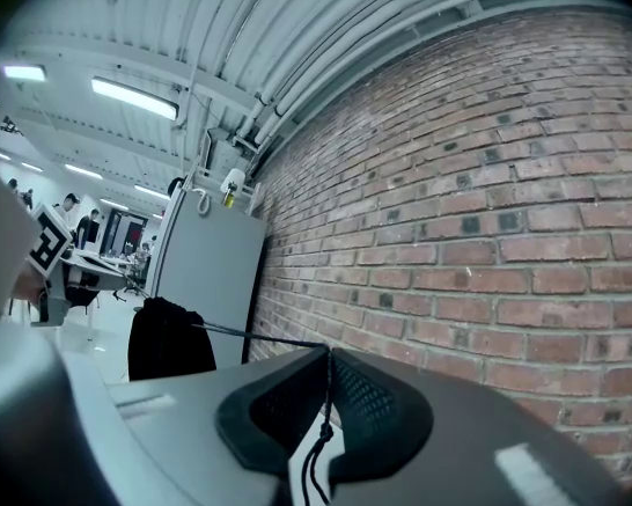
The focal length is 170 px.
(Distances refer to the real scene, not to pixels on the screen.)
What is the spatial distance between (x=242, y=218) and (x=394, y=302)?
34.73 inches

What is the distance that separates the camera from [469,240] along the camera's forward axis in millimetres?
284

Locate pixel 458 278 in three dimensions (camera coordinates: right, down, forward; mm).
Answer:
(287, 48, 284)

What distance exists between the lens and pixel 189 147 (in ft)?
7.40

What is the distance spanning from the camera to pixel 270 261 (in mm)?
1044

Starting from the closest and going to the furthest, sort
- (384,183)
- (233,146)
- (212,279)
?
(384,183), (212,279), (233,146)

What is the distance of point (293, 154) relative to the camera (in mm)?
1304

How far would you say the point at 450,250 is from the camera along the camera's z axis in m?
0.31

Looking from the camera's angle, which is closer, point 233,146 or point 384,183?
point 384,183

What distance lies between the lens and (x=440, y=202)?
35.3 cm

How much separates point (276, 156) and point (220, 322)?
166.6 centimetres

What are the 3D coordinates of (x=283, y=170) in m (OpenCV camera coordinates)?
(-0.276, -0.676, 1.371)

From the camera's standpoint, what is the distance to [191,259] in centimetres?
77.2

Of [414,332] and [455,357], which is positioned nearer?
[455,357]

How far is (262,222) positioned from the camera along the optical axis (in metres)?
1.02

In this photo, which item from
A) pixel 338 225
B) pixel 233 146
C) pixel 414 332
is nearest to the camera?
pixel 414 332

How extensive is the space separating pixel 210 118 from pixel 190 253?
6.805 ft

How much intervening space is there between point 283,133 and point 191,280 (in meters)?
1.70

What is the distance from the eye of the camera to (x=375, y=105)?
657 millimetres

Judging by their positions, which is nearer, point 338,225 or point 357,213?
point 357,213

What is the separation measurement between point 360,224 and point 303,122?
1450 mm

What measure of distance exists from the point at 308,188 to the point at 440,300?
0.81m

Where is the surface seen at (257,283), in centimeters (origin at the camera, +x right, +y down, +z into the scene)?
(-38.9, 19.6, 112.4)
